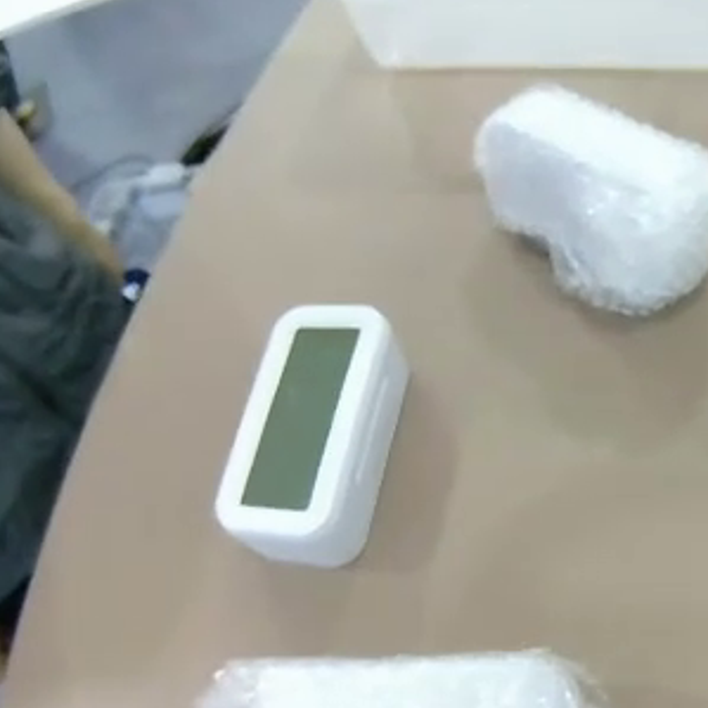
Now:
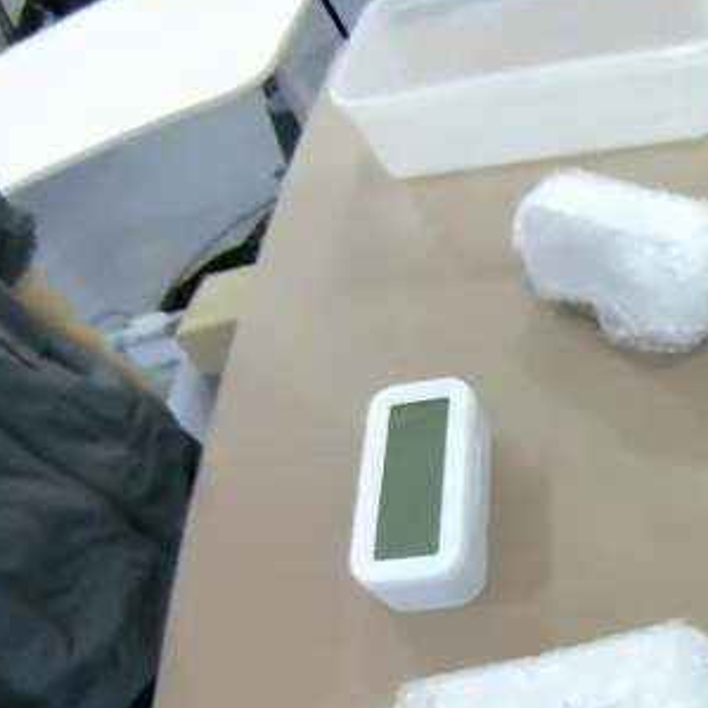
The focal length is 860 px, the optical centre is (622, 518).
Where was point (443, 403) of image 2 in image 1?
[353, 335]
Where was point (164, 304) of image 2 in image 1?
[186, 155]
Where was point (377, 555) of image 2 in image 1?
[244, 500]
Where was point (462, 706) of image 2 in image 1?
[283, 702]
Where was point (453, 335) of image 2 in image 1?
[397, 251]
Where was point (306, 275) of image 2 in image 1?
[265, 161]
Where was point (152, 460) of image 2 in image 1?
[78, 335]
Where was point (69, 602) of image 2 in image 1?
out of view
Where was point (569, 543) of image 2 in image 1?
[465, 516]
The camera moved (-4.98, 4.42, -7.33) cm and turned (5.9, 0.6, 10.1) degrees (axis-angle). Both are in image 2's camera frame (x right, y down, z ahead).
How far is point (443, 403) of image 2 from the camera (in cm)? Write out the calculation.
Match in image 1: (353, 335)
Lens distortion: too large to triangulate
Depth by eye ≈ 52.0 cm
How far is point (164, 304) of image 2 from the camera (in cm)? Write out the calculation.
Match in image 1: (186, 155)
Lens distortion: too large to triangulate
Depth by eye ≈ 202.6 cm
